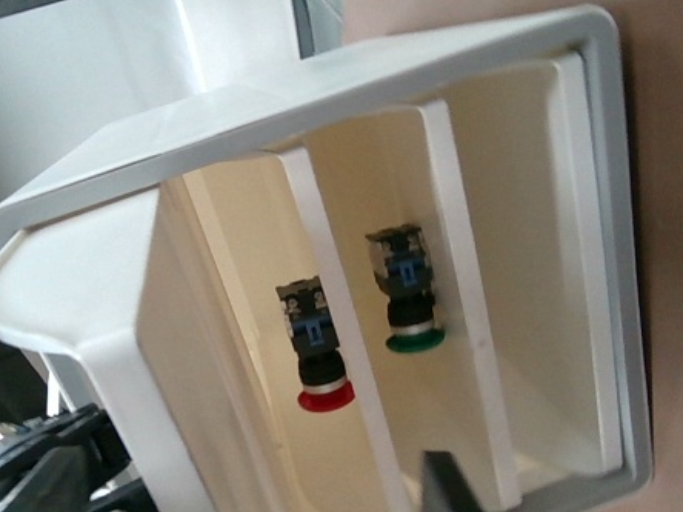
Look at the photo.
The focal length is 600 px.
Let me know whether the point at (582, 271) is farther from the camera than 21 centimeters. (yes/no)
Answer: yes
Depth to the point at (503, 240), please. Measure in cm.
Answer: 38.5 centimeters
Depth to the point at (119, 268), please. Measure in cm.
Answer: 18.5 centimeters
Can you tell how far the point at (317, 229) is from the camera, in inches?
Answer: 11.0 inches
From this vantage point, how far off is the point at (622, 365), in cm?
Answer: 34.0 centimeters
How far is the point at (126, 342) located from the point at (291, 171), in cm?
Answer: 13.5 centimeters
